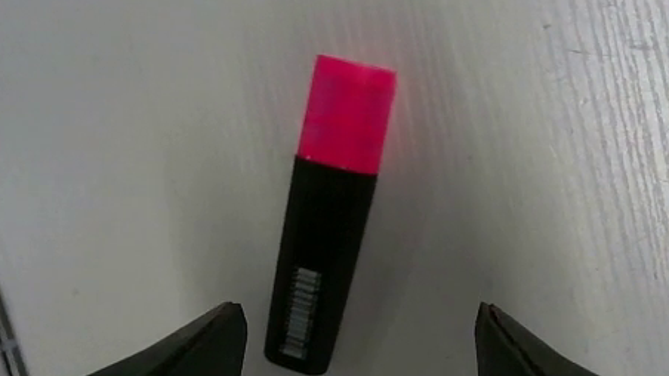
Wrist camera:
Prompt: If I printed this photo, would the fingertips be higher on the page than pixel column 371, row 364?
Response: Yes.

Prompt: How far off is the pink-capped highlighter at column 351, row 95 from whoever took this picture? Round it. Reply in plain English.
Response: Its depth is about 7 inches.

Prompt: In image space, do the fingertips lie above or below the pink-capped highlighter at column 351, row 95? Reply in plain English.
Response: The fingertips appear below the pink-capped highlighter at column 351, row 95 in the image.

